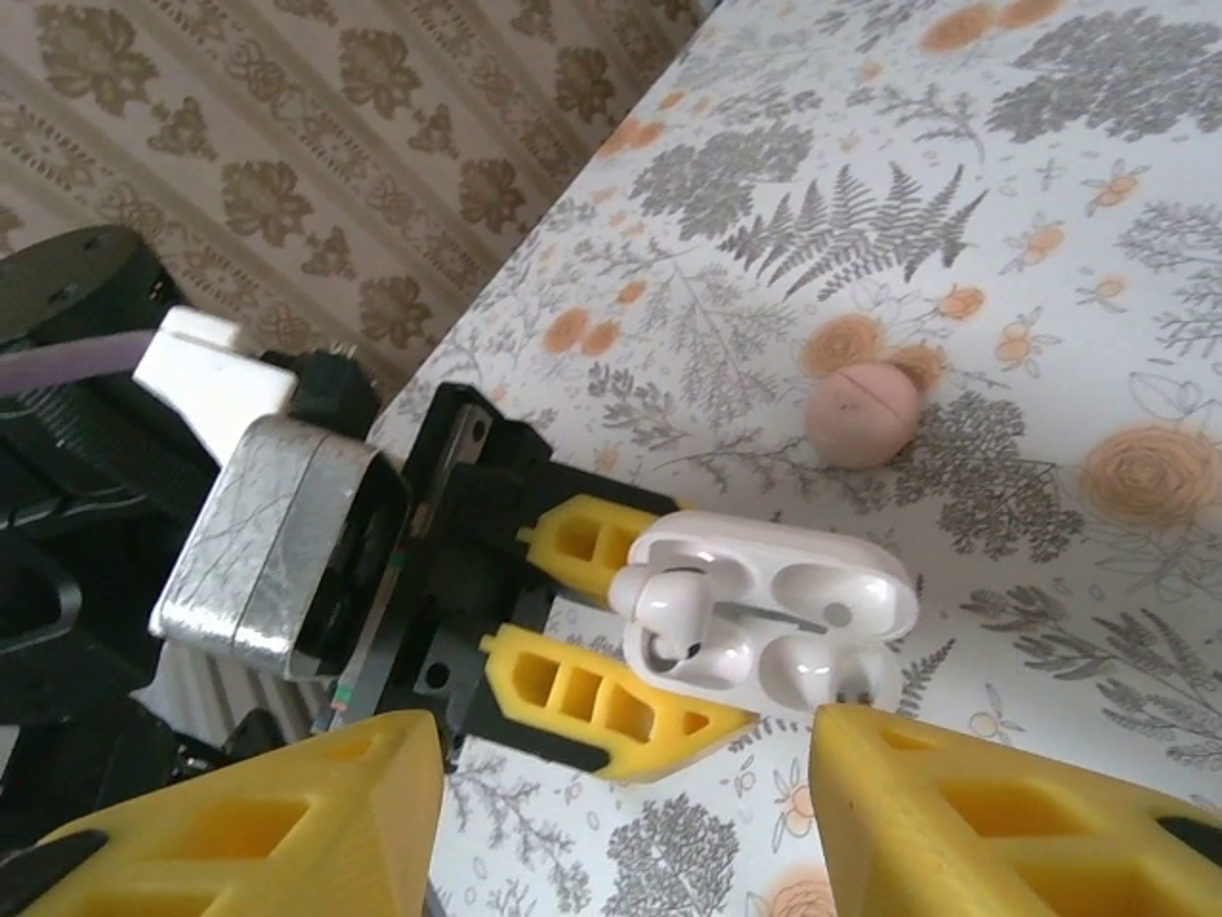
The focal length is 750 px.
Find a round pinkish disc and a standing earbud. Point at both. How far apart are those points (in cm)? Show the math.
Round pinkish disc: at (863, 409), depth ≈ 31.4 cm
Standing earbud: at (678, 616), depth ≈ 15.0 cm
Difference in the image plane ≈ 10.6 cm
Depth difference = 31.4 - 15.0 = 16.4 cm
Straight-line distance = sqrt(difference in the image plane^2 + depth difference^2) = sqrt(10.6^2 + 16.4^2) = 19.5 cm
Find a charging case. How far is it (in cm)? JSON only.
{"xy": [802, 595], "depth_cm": 15.5}
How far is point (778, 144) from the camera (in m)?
0.49
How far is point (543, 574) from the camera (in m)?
0.18
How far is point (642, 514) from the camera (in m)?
0.18
